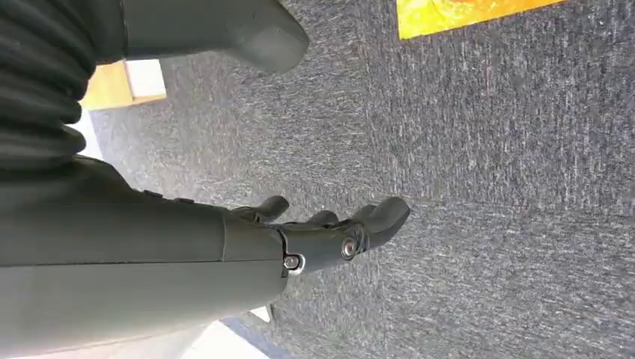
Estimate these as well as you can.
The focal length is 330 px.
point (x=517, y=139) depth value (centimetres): 53.1
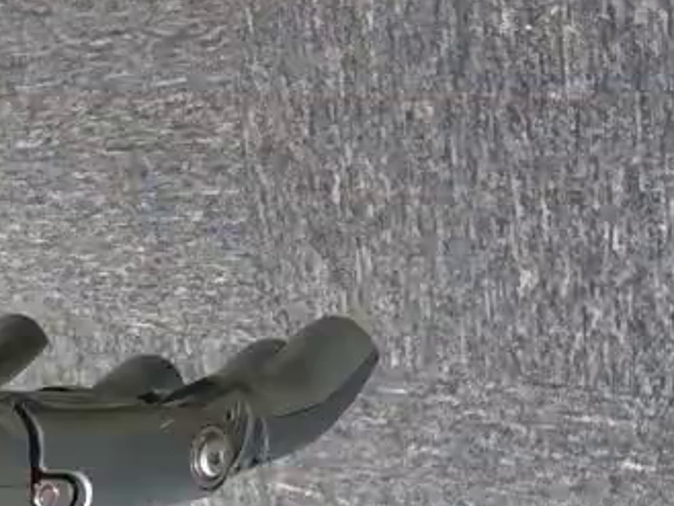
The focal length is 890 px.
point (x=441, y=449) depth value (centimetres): 71.3
